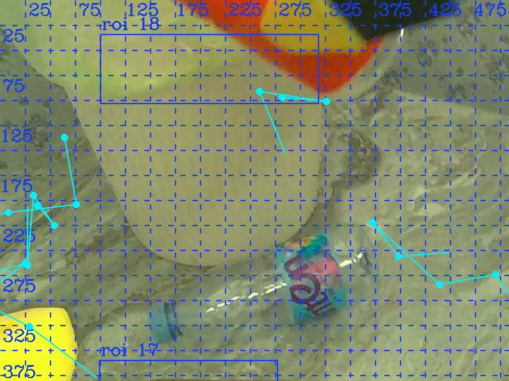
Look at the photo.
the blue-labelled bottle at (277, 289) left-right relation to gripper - left
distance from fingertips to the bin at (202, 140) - 308 mm
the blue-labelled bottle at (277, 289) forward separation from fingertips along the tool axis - 257 mm
